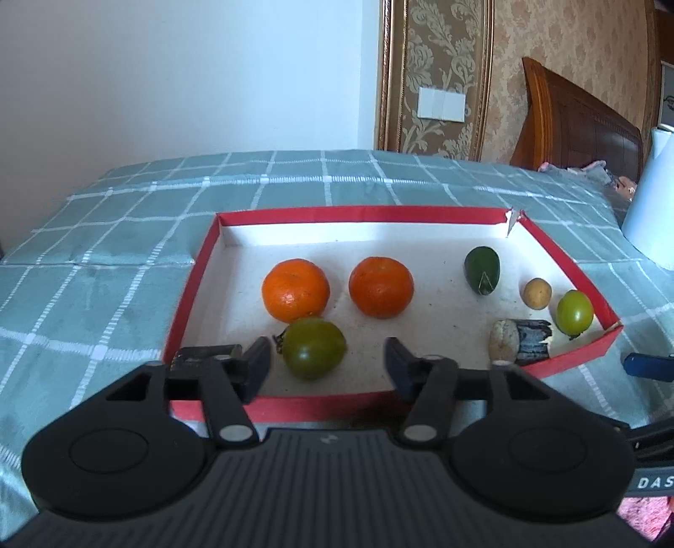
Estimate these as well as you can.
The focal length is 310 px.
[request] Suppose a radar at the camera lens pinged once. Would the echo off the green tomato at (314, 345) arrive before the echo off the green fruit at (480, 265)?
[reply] Yes.
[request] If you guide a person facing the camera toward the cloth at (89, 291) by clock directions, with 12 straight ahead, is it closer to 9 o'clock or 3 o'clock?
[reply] 3 o'clock.
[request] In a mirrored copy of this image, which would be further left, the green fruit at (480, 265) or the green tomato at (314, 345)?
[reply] The green fruit.
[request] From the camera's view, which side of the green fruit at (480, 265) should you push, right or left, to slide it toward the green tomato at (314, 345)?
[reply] Right.
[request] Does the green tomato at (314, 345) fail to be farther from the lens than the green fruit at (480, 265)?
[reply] Yes.
